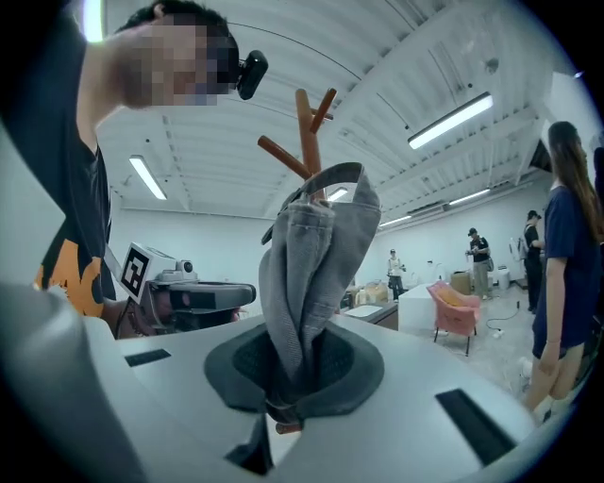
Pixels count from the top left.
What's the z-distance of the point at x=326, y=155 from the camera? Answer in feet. Approx. 7.1 feet
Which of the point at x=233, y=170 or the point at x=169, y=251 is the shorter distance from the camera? The point at x=233, y=170
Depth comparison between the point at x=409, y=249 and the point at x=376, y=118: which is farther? The point at x=409, y=249
